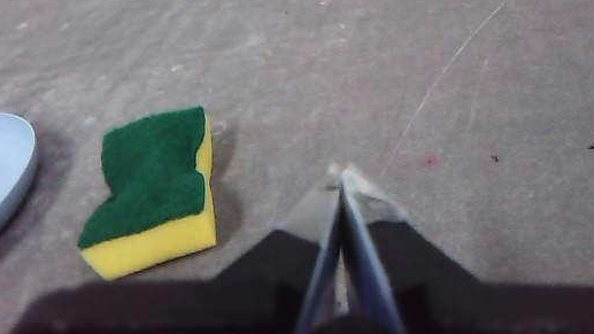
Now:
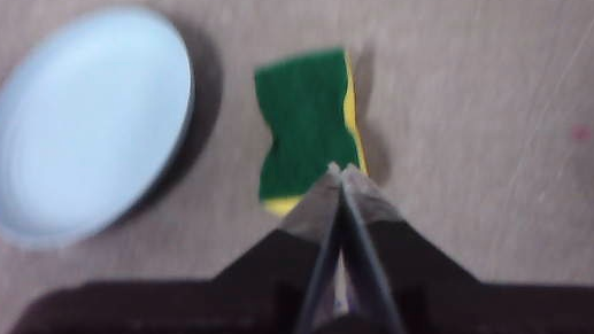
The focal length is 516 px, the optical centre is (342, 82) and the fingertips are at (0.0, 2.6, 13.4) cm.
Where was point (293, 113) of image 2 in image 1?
[139, 159]
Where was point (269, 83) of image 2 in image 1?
[118, 137]
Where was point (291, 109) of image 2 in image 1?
[137, 157]
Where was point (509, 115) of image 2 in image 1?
[364, 157]
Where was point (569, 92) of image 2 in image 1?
[417, 132]
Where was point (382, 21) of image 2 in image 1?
[248, 105]
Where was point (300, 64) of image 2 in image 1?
[156, 117]
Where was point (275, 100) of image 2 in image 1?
[121, 153]
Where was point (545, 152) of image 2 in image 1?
[398, 180]
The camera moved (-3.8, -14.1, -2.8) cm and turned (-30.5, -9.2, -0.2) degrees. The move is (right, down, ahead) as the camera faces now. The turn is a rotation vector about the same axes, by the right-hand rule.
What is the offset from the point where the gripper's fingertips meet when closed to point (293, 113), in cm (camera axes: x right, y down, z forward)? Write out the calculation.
In image 1: (139, 159)
Lens distortion: small
Corrected for the turn = (139, 159) rotated by (30.5, 9.2, 0.2) degrees = (222, -125)
Disparity in y = -125 - 113 = -238 px
Pixels from centre = -125 - 82 = -207 px
Depth = (focal length * move down - pixels from centre * move ahead) / disparity = (516 * (-14.1) - (-207) * (-2.8)) / (-238) = (-7275.6 - 579.6) / (-238) = -7855.2 / (-238) = 33.0 cm
Right of the camera = (x - centre x) * depth / focal length = (293 - 342) * 33.0 / 516 = -3.1 cm
Down from the camera = (y - centre y) * depth / focal length = (113 - 82) * 33.0 / 516 = 2.0 cm
Offset = (right, down, depth) - fingertips = (-3.1, 2.0, 33.0) - (0.0, 2.6, 13.4) = (-3.1, -0.6, 19.6) cm
Between the fingers? no
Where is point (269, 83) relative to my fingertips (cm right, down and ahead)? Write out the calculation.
In image 1: (118, 137)
Lens distortion: small
Corrected for the turn = (118, 137) rotated by (30.5, 9.2, 0.2) degrees = (198, -148)
Disparity in y = -148 - 83 = -231 px
Pixels from centre = -148 - 82 = -230 px
Depth = (focal length * move down - pixels from centre * move ahead) / disparity = (516 * (-14.1) - (-230) * (-2.8)) / (-231) = (-7275.6 - 644) / (-231) = -7919.6 / (-231) = 34.3 cm
Right of the camera = (x - centre x) * depth / focal length = (269 - 342) * 34.3 / 516 = -4.9 cm
Down from the camera = (y - centre y) * depth / focal length = (83 - 82) * 34.3 / 516 = 0.1 cm
Offset = (right, down, depth) - fingertips = (-4.9, 0.1, 34.3) - (0.0, 2.6, 13.4) = (-4.9, -2.5, 20.9) cm
Between the fingers? no
